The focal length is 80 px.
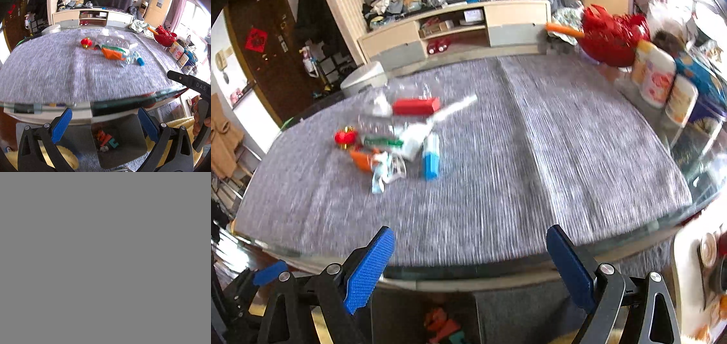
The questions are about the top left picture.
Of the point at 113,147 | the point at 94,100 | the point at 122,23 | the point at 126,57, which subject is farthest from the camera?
the point at 122,23

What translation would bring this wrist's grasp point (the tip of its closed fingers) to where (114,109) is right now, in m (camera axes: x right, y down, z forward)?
(0.038, 0.065, 0.192)

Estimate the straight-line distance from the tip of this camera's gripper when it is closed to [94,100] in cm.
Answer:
2.7

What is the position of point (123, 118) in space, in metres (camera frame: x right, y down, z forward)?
(0.066, 0.129, 0.288)

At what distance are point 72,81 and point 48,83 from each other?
0.058m

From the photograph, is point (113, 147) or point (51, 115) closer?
point (51, 115)

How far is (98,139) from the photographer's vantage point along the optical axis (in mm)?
392

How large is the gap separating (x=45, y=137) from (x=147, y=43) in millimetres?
510

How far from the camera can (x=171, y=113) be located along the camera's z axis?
1.876 feet

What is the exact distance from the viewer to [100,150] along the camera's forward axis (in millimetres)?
351

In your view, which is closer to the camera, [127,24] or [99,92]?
[99,92]

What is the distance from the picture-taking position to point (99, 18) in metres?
1.114

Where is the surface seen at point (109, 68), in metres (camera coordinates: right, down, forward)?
(0.009, -0.041, 0.201)

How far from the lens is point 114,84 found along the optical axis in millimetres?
175

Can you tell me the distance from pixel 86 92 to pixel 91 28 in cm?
37.8

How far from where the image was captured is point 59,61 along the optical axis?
19.1 cm

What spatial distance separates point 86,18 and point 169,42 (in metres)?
1.367

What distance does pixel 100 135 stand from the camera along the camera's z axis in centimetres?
40.5

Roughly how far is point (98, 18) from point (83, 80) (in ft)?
4.969

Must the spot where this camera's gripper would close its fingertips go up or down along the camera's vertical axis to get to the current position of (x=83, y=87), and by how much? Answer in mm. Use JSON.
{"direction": "up", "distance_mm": 31}

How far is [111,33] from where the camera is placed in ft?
0.917

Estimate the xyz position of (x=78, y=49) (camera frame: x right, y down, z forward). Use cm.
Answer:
(-8.5, -10.9, 22.7)

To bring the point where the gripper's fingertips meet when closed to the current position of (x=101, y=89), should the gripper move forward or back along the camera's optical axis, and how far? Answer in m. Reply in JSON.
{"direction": "forward", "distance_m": 0.032}

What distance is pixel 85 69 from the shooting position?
0.613 ft

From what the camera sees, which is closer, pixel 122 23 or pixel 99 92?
pixel 99 92

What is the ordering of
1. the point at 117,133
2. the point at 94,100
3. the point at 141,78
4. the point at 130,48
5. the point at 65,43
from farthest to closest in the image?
the point at 117,133
the point at 130,48
the point at 65,43
the point at 141,78
the point at 94,100

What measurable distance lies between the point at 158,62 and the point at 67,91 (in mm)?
326
